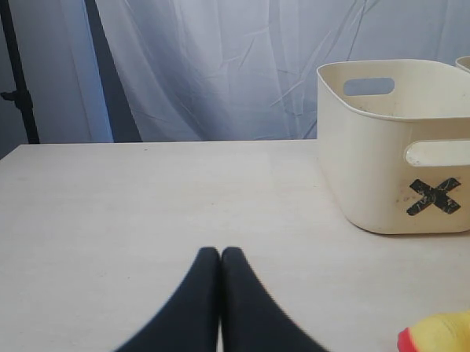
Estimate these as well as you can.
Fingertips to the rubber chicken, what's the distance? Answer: about 24.0cm
